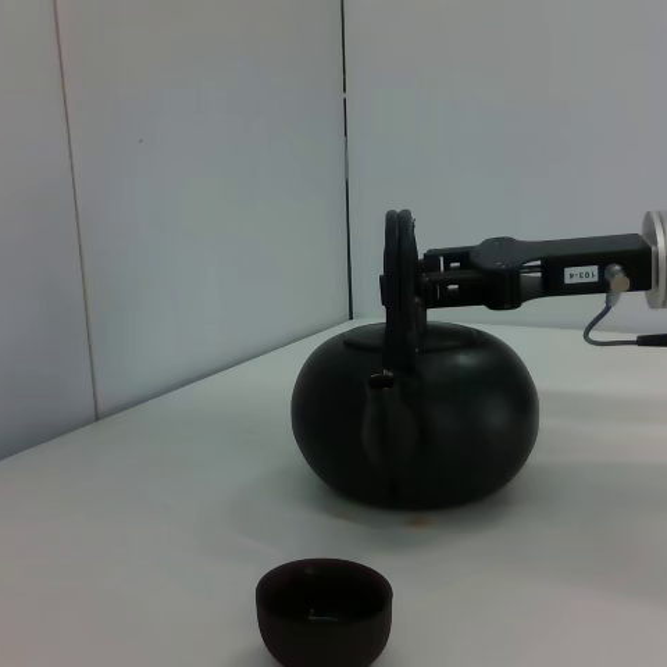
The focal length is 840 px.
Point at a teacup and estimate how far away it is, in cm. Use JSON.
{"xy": [324, 609], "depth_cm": 34.6}
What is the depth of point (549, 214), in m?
0.840
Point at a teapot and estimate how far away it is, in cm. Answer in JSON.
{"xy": [414, 417], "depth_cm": 41.5}
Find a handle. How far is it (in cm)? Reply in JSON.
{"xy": [396, 264], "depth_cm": 43.0}
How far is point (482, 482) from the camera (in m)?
0.435
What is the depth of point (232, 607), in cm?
37.3
